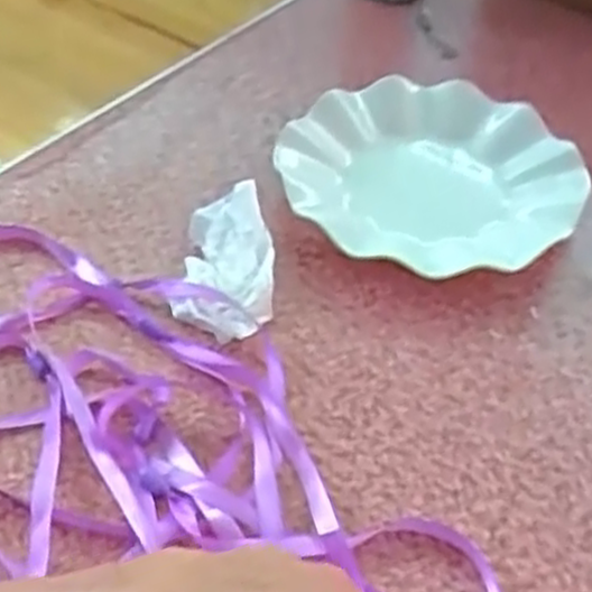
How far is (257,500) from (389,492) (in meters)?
0.063

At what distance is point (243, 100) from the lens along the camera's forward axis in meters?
0.604

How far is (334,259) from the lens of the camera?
0.499m

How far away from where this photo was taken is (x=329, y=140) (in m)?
0.550

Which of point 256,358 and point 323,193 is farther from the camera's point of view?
point 323,193

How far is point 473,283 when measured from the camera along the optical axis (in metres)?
0.485

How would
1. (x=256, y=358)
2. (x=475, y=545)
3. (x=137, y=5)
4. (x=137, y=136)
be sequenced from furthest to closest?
(x=137, y=5), (x=137, y=136), (x=256, y=358), (x=475, y=545)

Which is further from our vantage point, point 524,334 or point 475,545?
point 524,334

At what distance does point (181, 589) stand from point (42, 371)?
24.0cm

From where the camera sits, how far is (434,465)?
1.348 feet

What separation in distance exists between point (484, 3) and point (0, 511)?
0.553 meters

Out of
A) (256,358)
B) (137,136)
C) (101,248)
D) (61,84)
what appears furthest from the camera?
(61,84)

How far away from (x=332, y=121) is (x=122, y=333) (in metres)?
0.207

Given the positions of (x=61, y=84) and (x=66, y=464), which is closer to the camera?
(x=66, y=464)

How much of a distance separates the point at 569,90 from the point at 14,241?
1.317 ft

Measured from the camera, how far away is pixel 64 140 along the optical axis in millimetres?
559

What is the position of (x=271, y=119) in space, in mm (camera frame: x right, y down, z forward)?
(-17, -122, 589)

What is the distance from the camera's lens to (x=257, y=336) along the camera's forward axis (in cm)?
45.8

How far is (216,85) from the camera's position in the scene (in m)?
0.609

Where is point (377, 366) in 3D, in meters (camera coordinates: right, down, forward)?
(0.043, 0.037, 0.450)

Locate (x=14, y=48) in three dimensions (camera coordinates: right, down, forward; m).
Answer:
(-0.230, -0.201, 0.689)

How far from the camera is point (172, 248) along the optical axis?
19.91 inches

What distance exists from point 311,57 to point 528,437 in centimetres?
34.9
